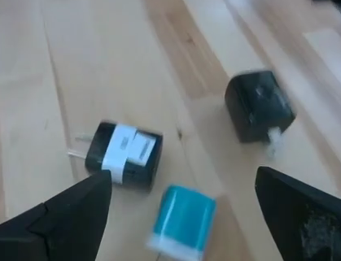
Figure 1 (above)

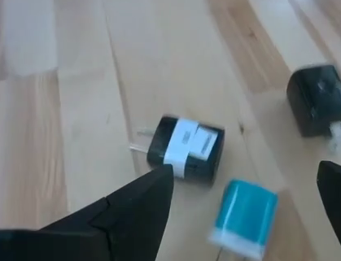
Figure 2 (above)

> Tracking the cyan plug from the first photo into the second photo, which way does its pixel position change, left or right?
right
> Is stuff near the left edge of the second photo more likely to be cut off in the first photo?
yes
